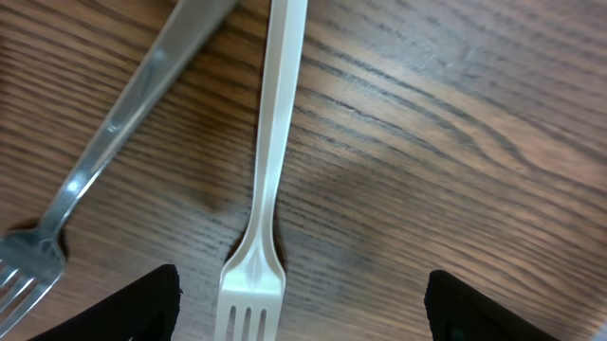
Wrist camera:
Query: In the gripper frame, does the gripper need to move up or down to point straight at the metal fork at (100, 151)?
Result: You'd move up.
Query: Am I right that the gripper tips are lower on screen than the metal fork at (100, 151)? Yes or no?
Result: Yes.
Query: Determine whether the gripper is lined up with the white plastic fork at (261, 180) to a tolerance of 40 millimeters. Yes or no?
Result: yes
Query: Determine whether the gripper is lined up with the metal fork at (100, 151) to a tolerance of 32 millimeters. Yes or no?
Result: no
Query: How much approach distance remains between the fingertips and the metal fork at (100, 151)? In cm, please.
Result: The metal fork at (100, 151): 2.8 centimeters.
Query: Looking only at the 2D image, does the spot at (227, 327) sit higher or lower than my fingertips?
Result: The spot at (227, 327) is lower in the 2D image.
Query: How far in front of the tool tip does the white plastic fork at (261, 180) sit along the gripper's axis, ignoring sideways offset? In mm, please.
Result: 28 millimeters forward.
